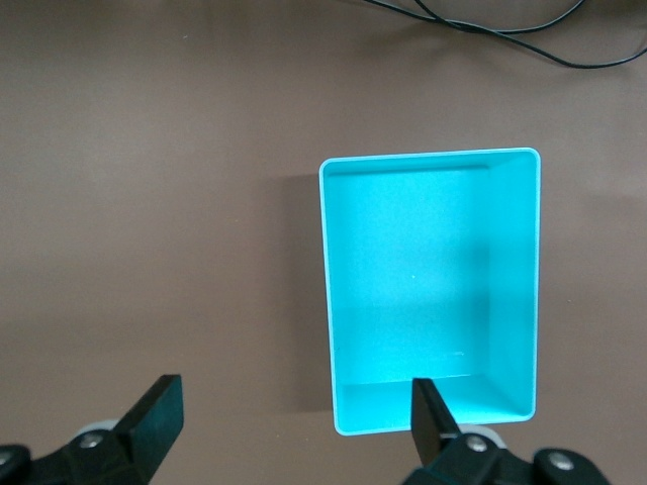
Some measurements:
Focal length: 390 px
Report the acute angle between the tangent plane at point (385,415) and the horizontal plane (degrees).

87°.

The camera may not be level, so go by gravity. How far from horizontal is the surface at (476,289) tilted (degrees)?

0°.

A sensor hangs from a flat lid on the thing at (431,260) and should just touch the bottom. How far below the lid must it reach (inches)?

3.9 in.

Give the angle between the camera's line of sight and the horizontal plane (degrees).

83°.

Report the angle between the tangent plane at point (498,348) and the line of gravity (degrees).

4°.

